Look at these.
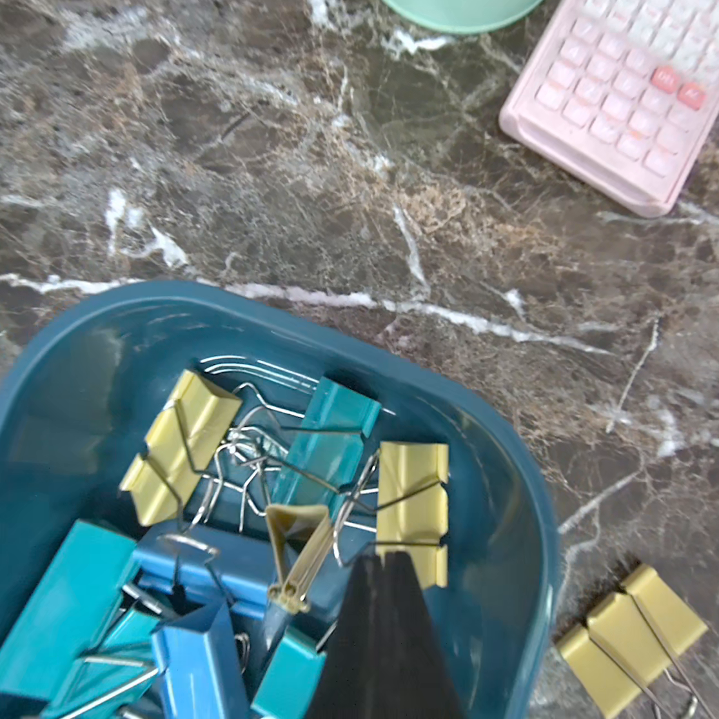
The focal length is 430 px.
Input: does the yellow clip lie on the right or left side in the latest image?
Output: Left.
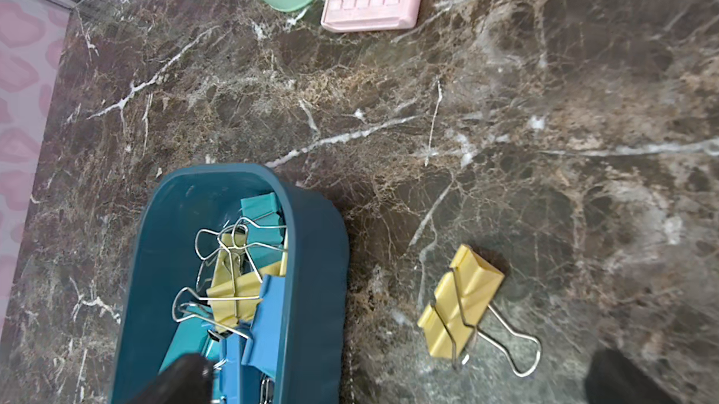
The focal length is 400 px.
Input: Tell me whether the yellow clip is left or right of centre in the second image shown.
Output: Right.
